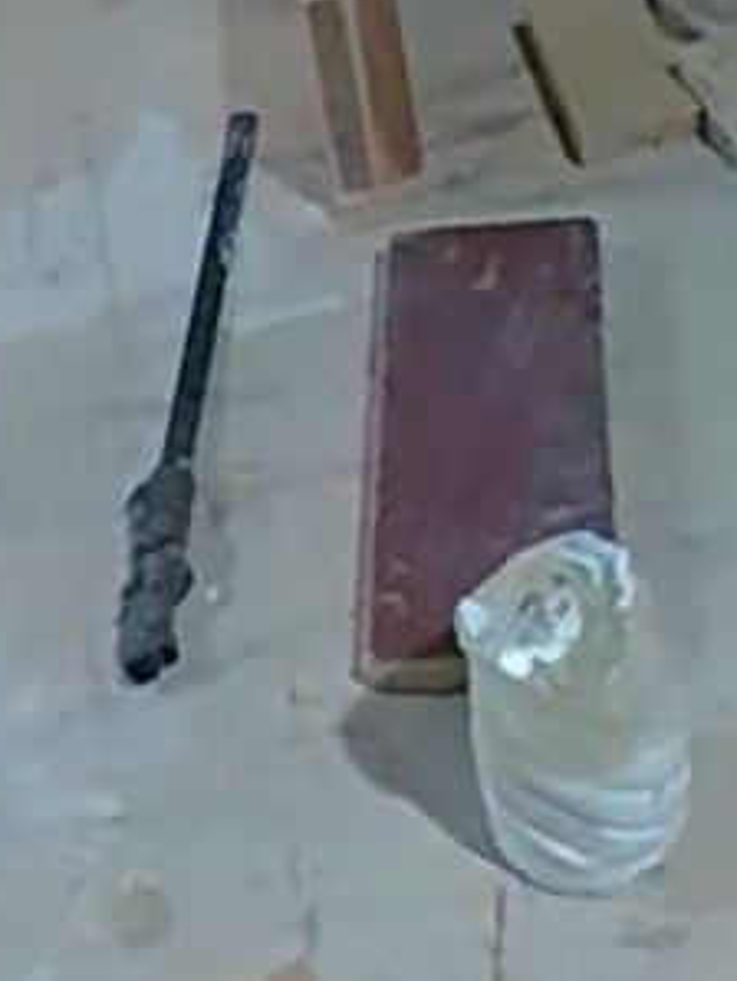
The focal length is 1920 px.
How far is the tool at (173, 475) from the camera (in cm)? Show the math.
Edges: (230, 118), (148, 684)
Physical size parallel to the image plane ≈ 23.1 cm
Size in the image = √((230 - 148)² + (684 - 118)²) = 572 px
Depth = focal length × physical size / size in the image = 1920 × 23.1 / 572 = 77.5 cm
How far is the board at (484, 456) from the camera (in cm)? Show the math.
Edges: (457, 226), (457, 690)
Physical size parallel to the image plane ≈ 17.1 cm
Size in the image = 690 - 226 = 464 px
Depth = focal length × physical size / size in the image = 1920 × 17.1 / 464 = 70.8 cm
